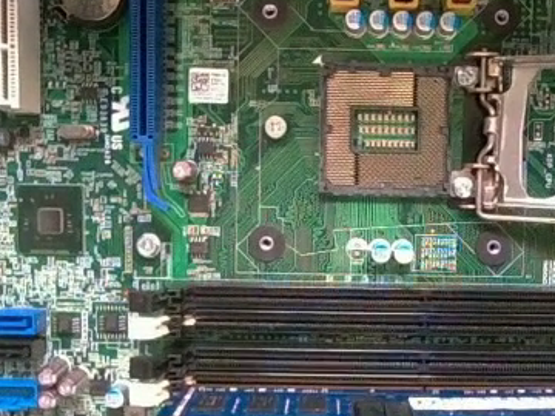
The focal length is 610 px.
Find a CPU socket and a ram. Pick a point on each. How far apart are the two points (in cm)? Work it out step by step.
CPU socket: at (381, 130), depth ≈ 19.9 cm
Ram: at (279, 402), depth ≈ 18.6 cm
Gap in the image plane ≈ 9.1 cm
Depth gap = 19.9 − 18.6 = 1.3 cm
Distance = √(gap in the image plane² + depth gap²) = √(9.1² + 1.3²) = 9.2 cm
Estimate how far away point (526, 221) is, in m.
0.20
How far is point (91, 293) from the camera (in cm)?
20.4
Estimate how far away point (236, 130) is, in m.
0.20
